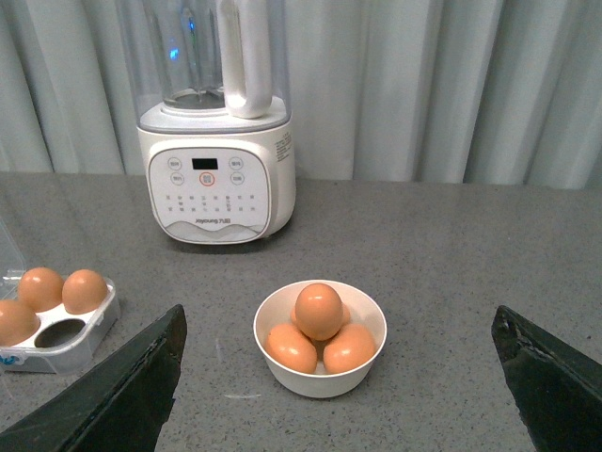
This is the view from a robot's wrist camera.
Determine the left-right offset of the egg at x=40, y=284 from the fingertips. In centimeters, please. Answer in a sentence.
=> Relative to the jaws, the side-to-side position of the egg at x=40, y=284 is 27.2 centimetres to the left.
how far r the fingers from the white bowl at x=318, y=385
In centimeters, please. Answer in a sentence.
=> Distance from the claw tips to the white bowl at x=318, y=385 is estimated at 22.7 centimetres.
In the approach direction, what's the distance between the fingertips and the egg at x=40, y=284 in centimeters? Answer in a sentence.
=> Depth-wise, along the approach, the egg at x=40, y=284 lies in front of the fingers by 22.0 centimetres.
